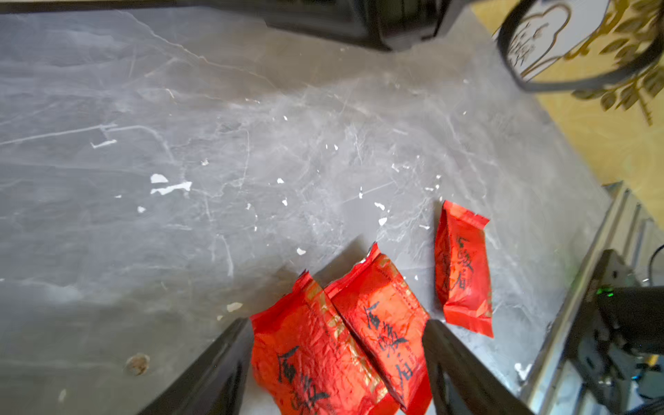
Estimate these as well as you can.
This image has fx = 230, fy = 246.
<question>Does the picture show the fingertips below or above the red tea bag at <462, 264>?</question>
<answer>Below.</answer>
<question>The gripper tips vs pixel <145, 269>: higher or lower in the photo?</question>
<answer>Lower.</answer>
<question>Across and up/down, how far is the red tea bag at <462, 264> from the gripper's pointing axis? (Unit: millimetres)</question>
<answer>Right by 113mm, then down by 50mm.</answer>
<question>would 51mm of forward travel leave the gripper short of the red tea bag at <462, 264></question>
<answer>Yep.</answer>
